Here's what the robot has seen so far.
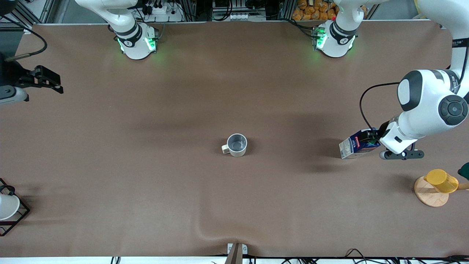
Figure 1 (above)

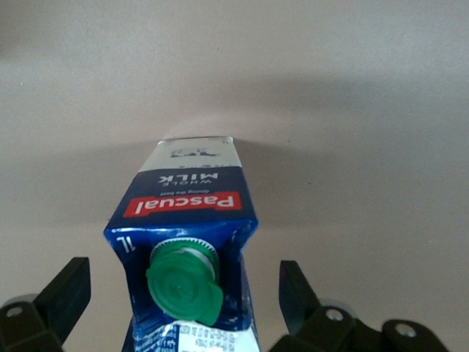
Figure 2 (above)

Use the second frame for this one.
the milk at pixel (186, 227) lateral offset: Right by 0.2 centimeters
